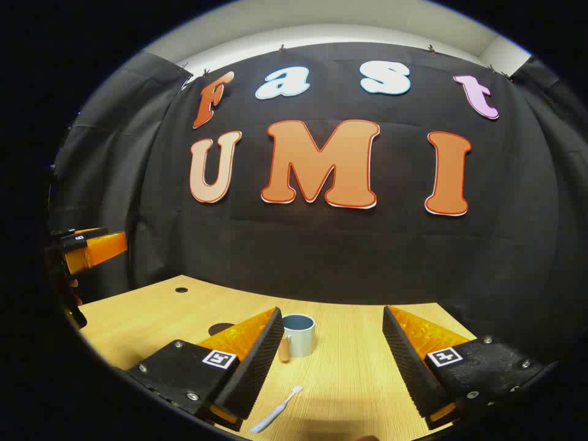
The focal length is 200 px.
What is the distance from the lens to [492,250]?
0.404 meters

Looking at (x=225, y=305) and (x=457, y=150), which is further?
(x=225, y=305)

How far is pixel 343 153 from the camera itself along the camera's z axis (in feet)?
1.715

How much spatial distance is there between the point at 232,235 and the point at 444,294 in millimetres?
810

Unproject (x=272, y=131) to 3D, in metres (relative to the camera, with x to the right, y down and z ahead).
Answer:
(-0.081, -0.327, 0.580)

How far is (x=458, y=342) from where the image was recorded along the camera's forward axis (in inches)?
2.30

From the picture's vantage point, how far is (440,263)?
484mm

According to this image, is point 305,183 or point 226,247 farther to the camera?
point 226,247

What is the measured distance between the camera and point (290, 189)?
59.0 centimetres

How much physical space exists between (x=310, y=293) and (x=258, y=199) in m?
0.401

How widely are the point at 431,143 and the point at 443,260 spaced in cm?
42.3

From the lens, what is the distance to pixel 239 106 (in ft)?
2.023

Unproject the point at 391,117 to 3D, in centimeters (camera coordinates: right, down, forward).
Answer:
(27.8, -36.2, 46.5)

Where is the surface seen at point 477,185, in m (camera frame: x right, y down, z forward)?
(0.561, -0.134, 0.401)

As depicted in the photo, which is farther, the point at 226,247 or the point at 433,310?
the point at 226,247

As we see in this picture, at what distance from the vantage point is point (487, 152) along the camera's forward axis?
0.366 meters

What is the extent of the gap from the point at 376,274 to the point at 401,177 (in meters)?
0.352

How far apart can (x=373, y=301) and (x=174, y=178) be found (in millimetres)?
997

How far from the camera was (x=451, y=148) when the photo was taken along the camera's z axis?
1.357 feet

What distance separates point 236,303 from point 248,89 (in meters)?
0.903

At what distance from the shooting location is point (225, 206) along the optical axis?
681mm
